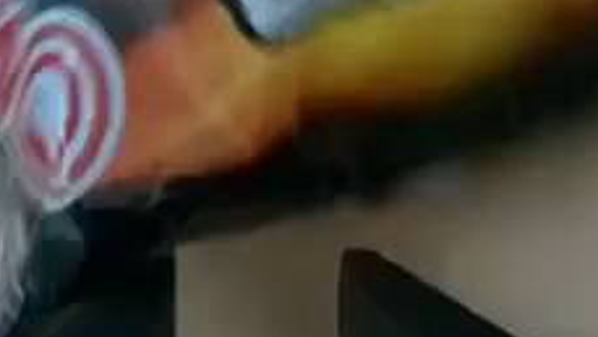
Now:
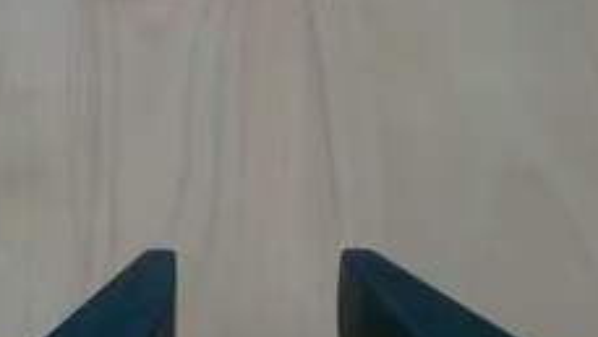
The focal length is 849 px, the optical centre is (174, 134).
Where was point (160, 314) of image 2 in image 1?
on the gripper
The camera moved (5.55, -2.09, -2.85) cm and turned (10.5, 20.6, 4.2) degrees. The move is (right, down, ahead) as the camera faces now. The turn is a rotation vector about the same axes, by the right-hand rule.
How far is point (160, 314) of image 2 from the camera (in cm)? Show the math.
In image 1: it moves with the camera, so can't triangulate
Estimated depth ≈ 8.5 cm
